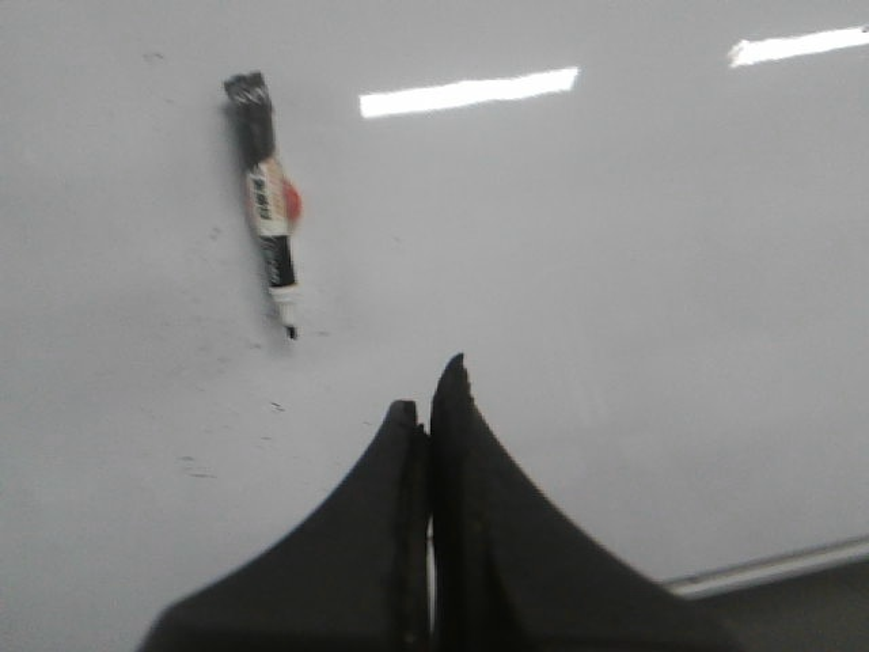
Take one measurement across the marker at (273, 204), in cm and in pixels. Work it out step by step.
True size: about 12.2 cm
Endpoints: (249, 75), (294, 310)
Apparent size = sqrt((294 - 249)^2 + (310 - 75)^2) = 239 px
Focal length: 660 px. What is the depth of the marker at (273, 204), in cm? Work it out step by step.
Depth = focal length * true size / apparent size = 660 * 12.2 / 239 = 33.7 cm
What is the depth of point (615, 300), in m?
0.416
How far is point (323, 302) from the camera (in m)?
0.389
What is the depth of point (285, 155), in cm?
36.7
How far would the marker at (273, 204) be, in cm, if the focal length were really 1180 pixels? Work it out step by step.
Depth = focal length * true size / apparent size = 1180 * 12.2 / 239 = 60.2 cm
